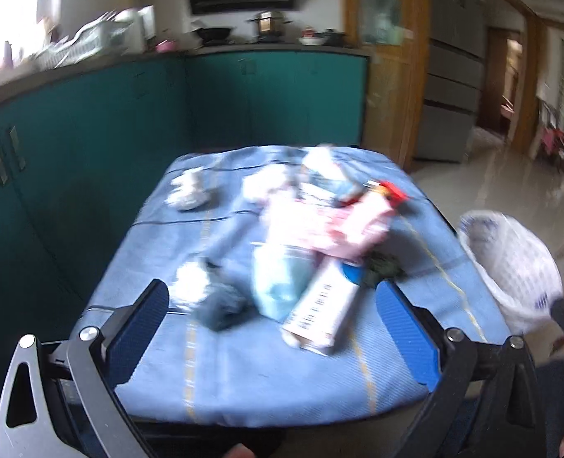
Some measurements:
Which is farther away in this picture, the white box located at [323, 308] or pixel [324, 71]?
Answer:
Pixel [324, 71]
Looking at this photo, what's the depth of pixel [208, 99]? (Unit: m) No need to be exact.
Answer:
1.56 m
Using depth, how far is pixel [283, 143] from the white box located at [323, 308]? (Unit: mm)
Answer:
1754 mm
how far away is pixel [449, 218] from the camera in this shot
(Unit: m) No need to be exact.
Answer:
1.24 m
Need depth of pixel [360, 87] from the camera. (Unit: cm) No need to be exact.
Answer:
159 cm
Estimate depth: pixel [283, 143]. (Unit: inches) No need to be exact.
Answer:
72 in
